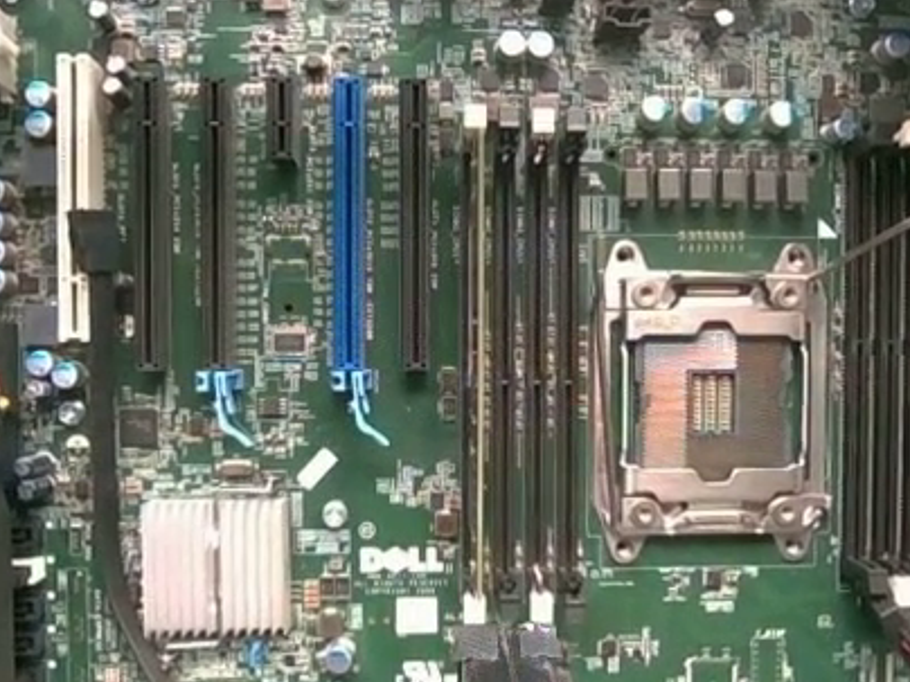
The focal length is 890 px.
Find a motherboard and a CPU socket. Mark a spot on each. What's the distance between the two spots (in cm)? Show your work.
Motherboard: at (494, 334), depth ≈ 28.6 cm
CPU socket: at (710, 359), depth ≈ 28.8 cm
Gap across the image ≈ 7.1 cm
Depth gap = 28.8 - 28.6 = 0.2 cm
Straight-line distance = sqrt(gap across the image^2 + depth gap^2) = sqrt(7.1^2 + 0.2^2) = 7.1 cm
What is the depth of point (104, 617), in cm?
28.4
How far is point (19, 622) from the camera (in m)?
0.276
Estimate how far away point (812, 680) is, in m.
0.296
